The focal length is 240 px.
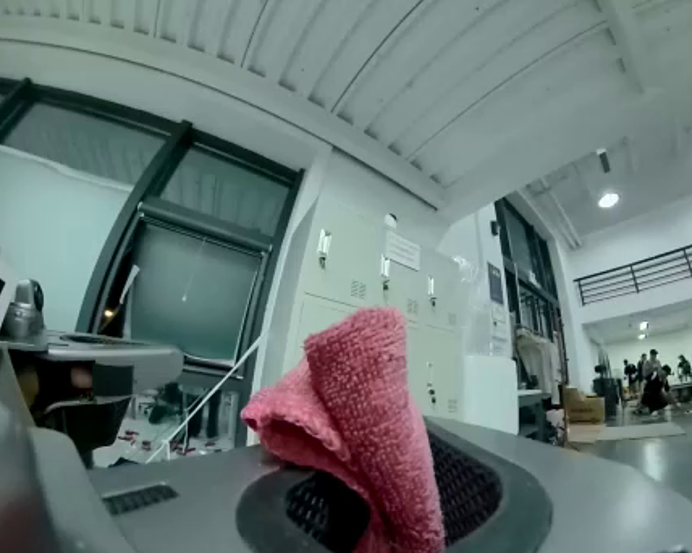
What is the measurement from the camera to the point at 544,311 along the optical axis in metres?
3.50

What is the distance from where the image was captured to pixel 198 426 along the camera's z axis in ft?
4.09

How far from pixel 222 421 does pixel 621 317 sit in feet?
20.61

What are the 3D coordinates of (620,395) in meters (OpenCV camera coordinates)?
(4.733, 2.070, 2.302)

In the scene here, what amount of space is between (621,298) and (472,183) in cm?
457.4

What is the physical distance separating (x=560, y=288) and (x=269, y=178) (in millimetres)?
5659

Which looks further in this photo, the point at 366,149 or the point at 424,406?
the point at 366,149

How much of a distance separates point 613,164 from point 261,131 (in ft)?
17.15

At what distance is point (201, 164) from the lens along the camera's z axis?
1.71 m

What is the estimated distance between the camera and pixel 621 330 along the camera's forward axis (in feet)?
9.57

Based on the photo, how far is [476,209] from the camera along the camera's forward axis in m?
1.94

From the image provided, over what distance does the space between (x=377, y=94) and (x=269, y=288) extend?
1471 mm

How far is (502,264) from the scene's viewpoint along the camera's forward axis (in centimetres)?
250.7

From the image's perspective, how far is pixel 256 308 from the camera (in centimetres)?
144.5

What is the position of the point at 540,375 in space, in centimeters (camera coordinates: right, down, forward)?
(209.6, 108.6, 199.2)

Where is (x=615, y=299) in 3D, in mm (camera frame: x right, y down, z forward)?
(5269, 348, 3024)

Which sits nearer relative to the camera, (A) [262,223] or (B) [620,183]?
(A) [262,223]

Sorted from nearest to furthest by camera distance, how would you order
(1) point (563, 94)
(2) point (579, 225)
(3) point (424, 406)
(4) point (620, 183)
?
1. (3) point (424, 406)
2. (1) point (563, 94)
3. (4) point (620, 183)
4. (2) point (579, 225)

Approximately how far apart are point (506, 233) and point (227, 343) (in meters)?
4.00

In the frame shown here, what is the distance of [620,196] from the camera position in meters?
2.86

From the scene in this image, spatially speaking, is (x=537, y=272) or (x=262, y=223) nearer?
(x=262, y=223)

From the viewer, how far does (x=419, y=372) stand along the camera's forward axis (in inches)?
38.26

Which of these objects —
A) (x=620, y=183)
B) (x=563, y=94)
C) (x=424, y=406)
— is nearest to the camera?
(x=424, y=406)
